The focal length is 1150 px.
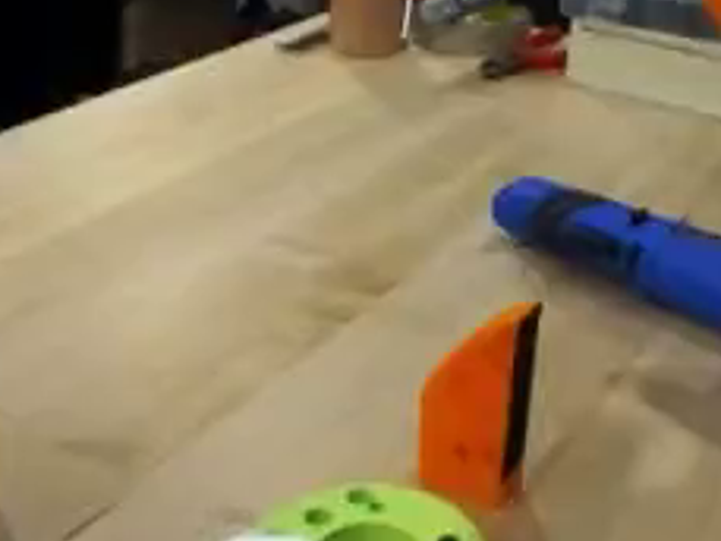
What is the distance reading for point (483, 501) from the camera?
0.447 meters

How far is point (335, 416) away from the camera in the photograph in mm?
505

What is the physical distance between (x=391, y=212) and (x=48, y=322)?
0.217 metres

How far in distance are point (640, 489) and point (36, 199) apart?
15.90 inches

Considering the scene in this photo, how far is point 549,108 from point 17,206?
0.389m

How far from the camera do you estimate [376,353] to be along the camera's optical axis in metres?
0.554

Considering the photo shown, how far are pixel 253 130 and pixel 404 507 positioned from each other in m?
0.438

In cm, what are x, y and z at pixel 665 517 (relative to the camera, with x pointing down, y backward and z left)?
(9.9, -44.5, -12.3)

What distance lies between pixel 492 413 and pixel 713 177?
0.399 metres

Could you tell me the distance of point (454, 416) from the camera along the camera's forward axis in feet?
1.439

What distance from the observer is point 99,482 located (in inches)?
18.25

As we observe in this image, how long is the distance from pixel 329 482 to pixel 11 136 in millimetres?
421

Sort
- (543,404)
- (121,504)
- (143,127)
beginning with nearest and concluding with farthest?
(121,504) < (543,404) < (143,127)

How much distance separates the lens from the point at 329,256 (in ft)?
2.116

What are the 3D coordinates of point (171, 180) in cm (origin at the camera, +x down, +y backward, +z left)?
(-5.2, -72.7, 11.1)

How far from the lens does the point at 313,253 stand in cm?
64.8

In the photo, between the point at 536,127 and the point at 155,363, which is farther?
the point at 536,127

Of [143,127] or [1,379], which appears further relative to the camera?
[143,127]

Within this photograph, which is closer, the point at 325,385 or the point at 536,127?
the point at 325,385

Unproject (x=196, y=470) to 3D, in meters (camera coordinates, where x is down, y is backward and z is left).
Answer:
(0.082, -0.472, 0.065)

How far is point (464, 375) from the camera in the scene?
0.431 meters

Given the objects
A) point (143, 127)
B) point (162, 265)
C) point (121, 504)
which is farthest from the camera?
point (143, 127)

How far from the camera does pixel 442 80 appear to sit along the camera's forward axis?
0.918 meters
